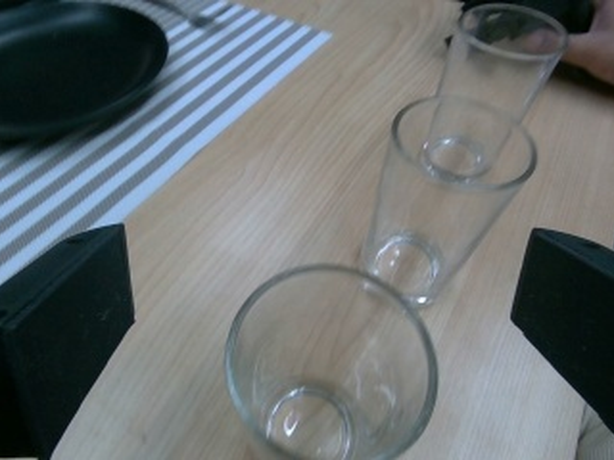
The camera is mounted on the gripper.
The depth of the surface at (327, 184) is 0.32 m.
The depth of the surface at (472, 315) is 0.26 m.
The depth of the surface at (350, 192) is 0.31 m.
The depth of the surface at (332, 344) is 0.18 m.
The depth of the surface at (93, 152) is 0.32 m.
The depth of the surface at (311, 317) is 0.16 m.
